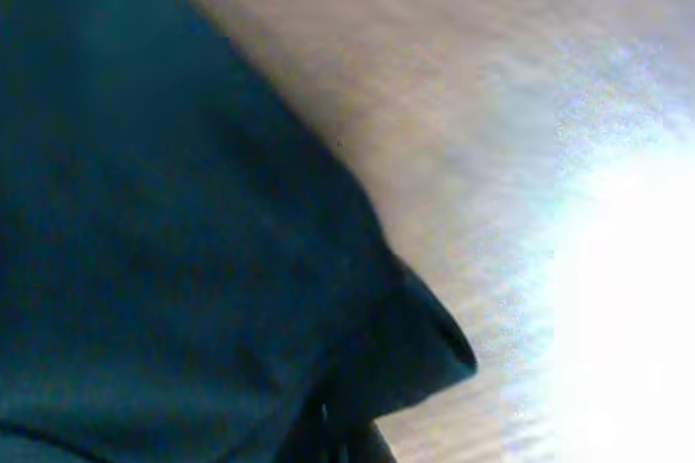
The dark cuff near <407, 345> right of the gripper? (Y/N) Y
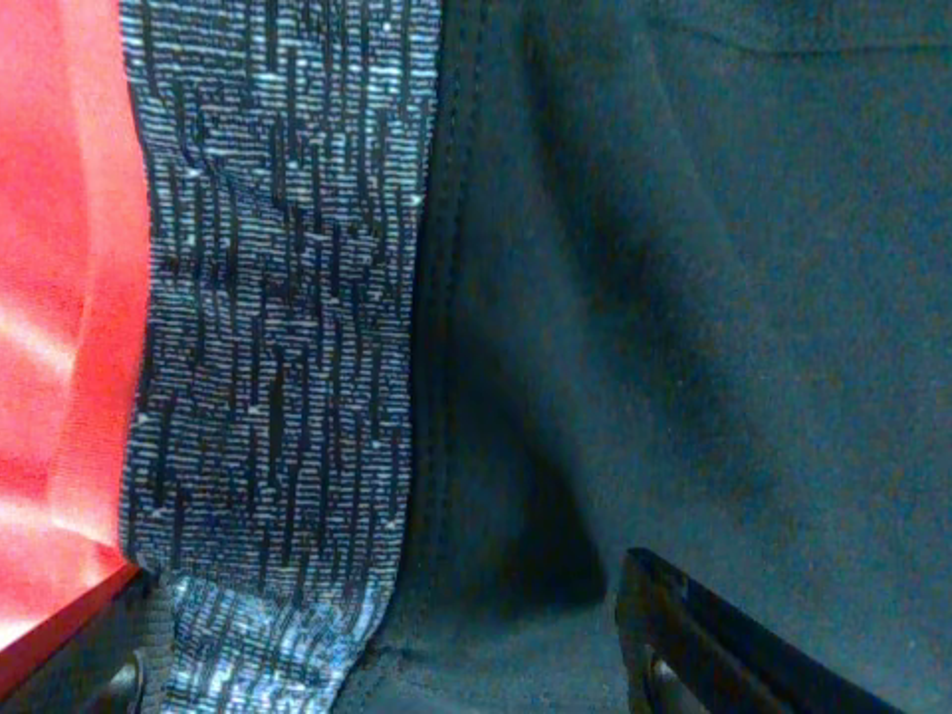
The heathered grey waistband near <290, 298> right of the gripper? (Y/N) N
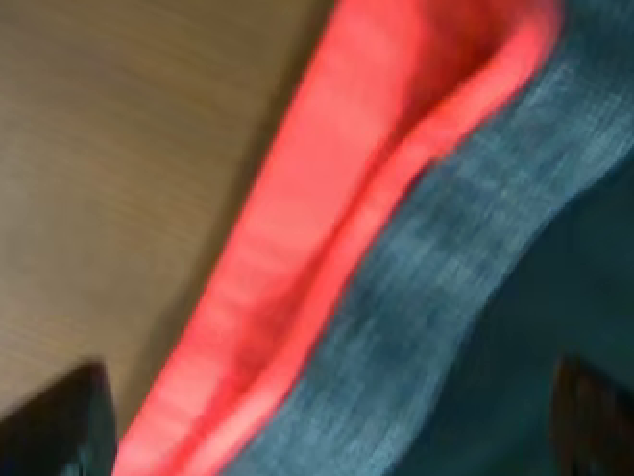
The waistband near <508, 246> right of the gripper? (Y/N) Y
